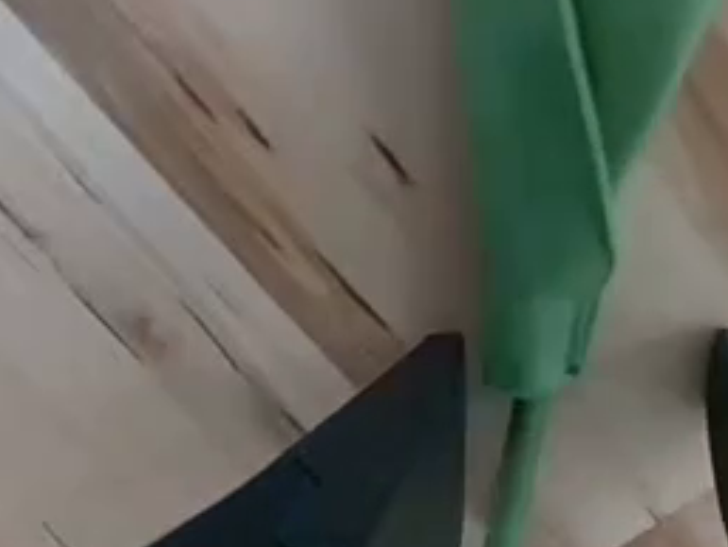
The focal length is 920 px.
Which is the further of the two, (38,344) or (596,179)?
(38,344)

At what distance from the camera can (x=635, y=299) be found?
0.099 m

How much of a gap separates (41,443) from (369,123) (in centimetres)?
5.7

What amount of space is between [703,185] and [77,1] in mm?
67

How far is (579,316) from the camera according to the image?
0.093m

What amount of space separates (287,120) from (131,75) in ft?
0.054

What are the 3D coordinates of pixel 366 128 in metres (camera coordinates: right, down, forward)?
(0.001, -0.015, 0.097)

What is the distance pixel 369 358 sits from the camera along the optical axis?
0.351 feet

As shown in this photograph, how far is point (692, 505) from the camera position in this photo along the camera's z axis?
4.27 inches

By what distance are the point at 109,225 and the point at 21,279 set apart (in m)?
0.012

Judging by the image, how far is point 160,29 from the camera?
0.314ft

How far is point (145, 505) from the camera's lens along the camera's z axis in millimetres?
119

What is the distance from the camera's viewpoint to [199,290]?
0.107m

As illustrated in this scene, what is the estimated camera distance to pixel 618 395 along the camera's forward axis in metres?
0.104

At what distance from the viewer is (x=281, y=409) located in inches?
4.37

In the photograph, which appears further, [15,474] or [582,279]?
[15,474]

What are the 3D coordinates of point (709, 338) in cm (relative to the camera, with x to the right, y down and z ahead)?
(3.9, 0.7, 10.0)

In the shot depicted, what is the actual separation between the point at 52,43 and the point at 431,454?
57 mm

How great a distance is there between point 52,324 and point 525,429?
55mm

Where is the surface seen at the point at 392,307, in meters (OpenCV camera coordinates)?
(0.004, 0.004, 0.104)

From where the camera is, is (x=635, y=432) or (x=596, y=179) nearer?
(x=596, y=179)
